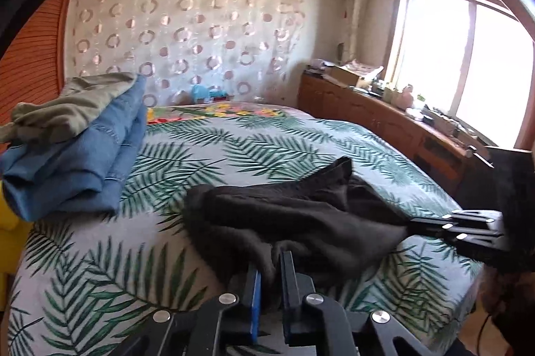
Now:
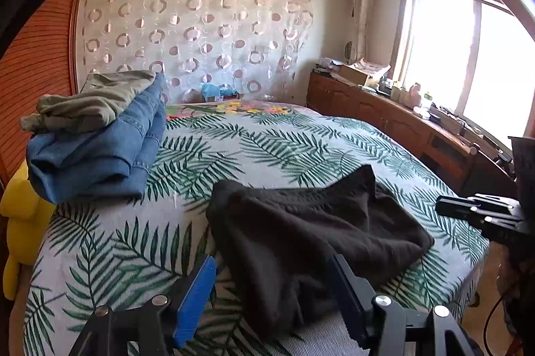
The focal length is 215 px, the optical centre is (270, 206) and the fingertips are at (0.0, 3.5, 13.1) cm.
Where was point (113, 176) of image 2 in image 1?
[84, 191]
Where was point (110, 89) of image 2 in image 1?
[83, 94]
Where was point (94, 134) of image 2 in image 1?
[65, 145]
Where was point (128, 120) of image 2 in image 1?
[101, 128]
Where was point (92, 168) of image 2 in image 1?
[63, 183]
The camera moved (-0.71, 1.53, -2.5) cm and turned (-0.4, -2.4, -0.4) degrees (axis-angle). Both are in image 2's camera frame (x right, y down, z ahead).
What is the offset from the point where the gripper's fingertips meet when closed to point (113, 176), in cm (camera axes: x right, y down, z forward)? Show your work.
Match in image 1: (84, 191)
Lens distortion: too large to triangulate
Depth ≈ 18.7 cm
Right of the camera ≈ -17.2 cm
Down from the camera ≈ -3.3 cm
From the fingertips = (right, down, depth) - fingertips = (-17.2, -3.3, 18.7) - (0.0, 3.5, 13.1) = (-17.2, -6.8, 5.6) cm
Between the fingers? no
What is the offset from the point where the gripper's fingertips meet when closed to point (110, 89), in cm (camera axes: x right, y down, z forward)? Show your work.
Match in image 1: (83, 94)
Lens distortion: too large to triangulate
Depth ≈ 17.7 cm
Right of the camera ≈ -19.6 cm
Down from the camera ≈ -14.3 cm
From the fingertips = (right, down, depth) - fingertips = (-19.6, -14.3, 17.7) - (0.0, 3.5, 13.1) = (-19.6, -17.8, 4.6) cm
Between the fingers? no
